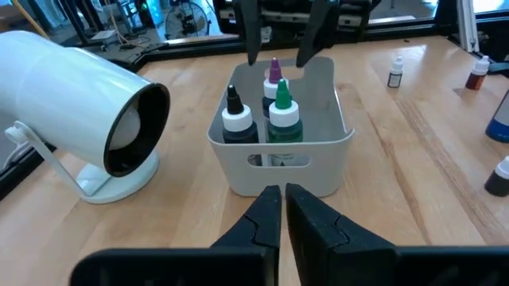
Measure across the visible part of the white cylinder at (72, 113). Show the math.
Physical span: about 11.4 cm
Endpoints: (50, 163), (98, 57)
Span in pixels = sqrt((98 - 50)^2 + (163 - 57)^2) = 116 px
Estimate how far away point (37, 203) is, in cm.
30.8
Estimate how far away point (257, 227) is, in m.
0.068
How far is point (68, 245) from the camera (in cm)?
25.5
